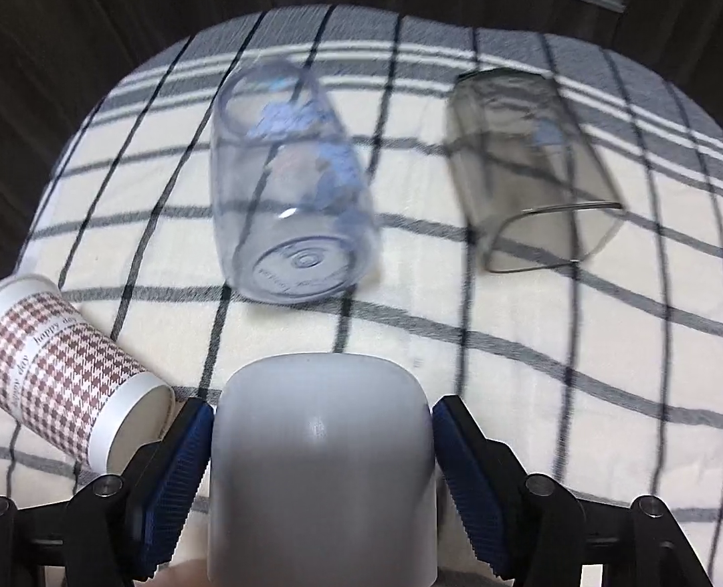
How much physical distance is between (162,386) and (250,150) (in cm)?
10.3

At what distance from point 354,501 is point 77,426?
4.48 inches

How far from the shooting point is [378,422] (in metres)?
0.093

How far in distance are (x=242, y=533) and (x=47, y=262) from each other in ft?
0.783

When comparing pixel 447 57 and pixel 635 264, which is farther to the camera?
pixel 447 57

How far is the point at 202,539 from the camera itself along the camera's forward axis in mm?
147

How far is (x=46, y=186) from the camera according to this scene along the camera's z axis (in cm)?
24.6

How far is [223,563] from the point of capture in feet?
0.263

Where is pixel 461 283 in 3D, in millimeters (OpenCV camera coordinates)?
(48, -5, 196)

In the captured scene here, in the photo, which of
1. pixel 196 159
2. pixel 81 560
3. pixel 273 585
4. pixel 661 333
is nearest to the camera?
pixel 81 560

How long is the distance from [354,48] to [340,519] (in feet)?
1.000

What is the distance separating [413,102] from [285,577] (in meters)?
0.257

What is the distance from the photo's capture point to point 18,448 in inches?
6.50

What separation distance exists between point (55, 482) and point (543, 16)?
796mm

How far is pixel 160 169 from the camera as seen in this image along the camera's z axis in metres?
0.237

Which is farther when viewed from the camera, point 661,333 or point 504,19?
point 504,19

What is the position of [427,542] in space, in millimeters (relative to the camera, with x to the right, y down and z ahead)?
(18, 63, 90)

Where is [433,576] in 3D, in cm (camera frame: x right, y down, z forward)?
(2.1, 7.4, 9.0)

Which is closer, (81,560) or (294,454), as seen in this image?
(81,560)

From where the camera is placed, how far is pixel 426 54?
10.49 inches

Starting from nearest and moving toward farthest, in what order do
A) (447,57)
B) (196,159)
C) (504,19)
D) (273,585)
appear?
(273,585), (196,159), (447,57), (504,19)

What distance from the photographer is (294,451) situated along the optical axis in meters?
0.085

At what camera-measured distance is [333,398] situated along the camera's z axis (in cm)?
9.3
